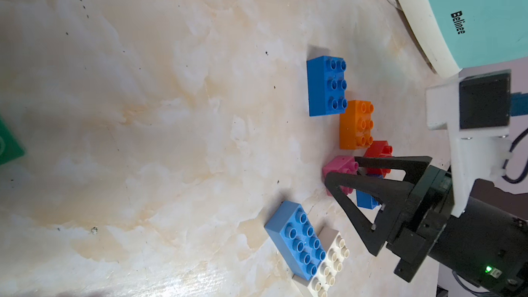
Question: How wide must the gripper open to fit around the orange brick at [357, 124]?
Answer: Somewhere near 4 centimetres.

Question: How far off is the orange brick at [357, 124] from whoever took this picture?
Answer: Approximately 27 centimetres.

